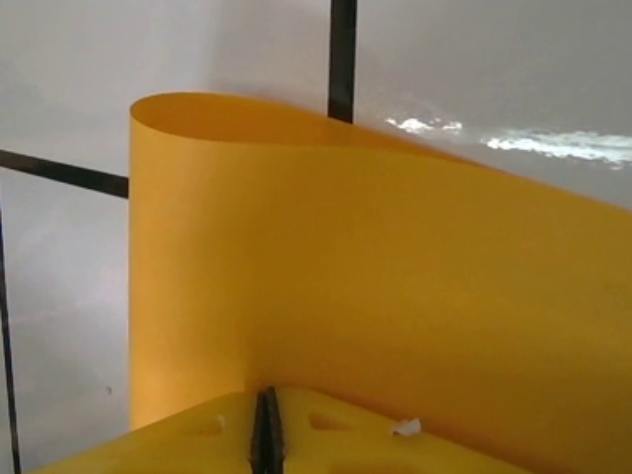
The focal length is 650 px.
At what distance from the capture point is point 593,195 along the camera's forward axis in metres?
0.065

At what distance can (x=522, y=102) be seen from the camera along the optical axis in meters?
0.067

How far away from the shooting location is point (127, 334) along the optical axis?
121 mm

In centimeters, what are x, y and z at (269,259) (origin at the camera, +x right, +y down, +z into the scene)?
(-0.6, 0.3, 8.7)

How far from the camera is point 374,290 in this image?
8.1cm

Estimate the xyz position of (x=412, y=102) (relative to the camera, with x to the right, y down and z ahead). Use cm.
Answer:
(1.1, -1.5, 7.5)

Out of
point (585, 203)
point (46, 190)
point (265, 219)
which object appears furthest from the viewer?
point (46, 190)

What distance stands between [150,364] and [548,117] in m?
0.075

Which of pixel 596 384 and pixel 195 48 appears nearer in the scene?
pixel 596 384

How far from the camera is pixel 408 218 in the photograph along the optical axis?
76 millimetres

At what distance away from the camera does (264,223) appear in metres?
0.086

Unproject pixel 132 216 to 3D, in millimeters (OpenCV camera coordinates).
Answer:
(-30, -3, 103)

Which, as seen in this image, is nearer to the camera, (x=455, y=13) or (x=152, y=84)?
(x=455, y=13)

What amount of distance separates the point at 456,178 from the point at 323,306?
0.025m

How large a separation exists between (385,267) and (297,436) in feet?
0.072

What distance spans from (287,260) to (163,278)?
24 millimetres

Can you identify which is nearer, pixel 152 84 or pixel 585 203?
pixel 585 203

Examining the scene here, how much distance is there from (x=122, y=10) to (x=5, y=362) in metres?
0.100

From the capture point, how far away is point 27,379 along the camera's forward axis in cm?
15.4

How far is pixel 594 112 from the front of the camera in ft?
0.208

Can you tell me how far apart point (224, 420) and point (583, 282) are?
1.70 inches

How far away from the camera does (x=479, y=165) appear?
0.072 m

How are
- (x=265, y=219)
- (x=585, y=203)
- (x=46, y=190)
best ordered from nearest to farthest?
1. (x=585, y=203)
2. (x=265, y=219)
3. (x=46, y=190)
